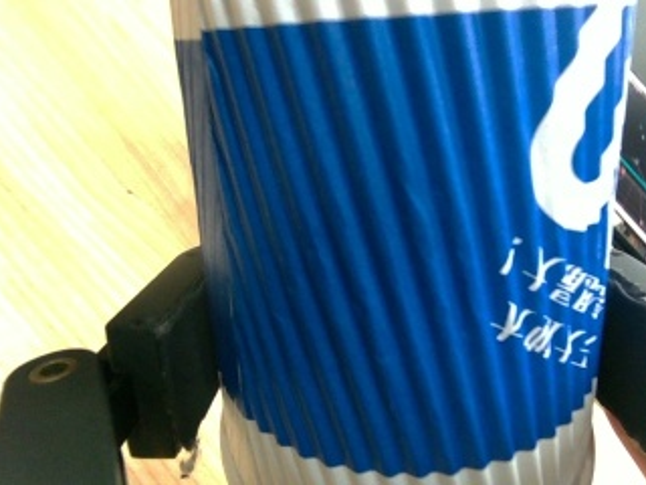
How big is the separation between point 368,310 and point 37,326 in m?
0.133

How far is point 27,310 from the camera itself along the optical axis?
14.5cm

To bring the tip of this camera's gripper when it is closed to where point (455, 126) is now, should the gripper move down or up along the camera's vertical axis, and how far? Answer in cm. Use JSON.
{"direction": "up", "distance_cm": 1.8}

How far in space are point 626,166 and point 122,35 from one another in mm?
1806

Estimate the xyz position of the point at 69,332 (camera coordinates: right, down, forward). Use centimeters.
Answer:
(-8.1, 2.9, 14.8)

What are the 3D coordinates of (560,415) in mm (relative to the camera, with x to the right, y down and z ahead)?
(33, 24, 59)

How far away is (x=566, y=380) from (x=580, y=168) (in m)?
0.029

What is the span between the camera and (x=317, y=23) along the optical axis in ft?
0.140

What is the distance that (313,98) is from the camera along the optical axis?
0.148ft

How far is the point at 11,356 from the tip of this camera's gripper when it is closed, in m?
0.112

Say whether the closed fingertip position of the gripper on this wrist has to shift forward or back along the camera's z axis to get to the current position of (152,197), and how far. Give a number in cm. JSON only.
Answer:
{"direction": "forward", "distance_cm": 10.9}

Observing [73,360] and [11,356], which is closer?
[73,360]

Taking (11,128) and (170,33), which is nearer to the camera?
(11,128)

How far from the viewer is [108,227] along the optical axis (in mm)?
189

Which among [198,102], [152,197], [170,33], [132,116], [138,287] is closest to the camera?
[198,102]

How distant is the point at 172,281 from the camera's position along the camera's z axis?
0.075 m

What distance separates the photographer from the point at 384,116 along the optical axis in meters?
0.045

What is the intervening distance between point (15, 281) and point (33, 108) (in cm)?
9.9

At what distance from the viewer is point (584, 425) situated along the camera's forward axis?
0.207 ft

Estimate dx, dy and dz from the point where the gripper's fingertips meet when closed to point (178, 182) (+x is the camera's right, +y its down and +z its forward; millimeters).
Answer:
(-95, -38, 130)

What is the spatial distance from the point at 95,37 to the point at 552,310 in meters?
0.319

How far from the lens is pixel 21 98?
207mm

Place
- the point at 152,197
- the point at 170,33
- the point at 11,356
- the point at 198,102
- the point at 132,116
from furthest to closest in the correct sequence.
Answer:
the point at 170,33 > the point at 132,116 > the point at 152,197 > the point at 11,356 > the point at 198,102

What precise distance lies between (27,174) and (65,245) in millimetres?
36

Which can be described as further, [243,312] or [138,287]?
[138,287]

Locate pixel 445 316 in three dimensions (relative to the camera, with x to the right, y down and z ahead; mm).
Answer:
(14, 9, 51)

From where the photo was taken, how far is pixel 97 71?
0.262 meters
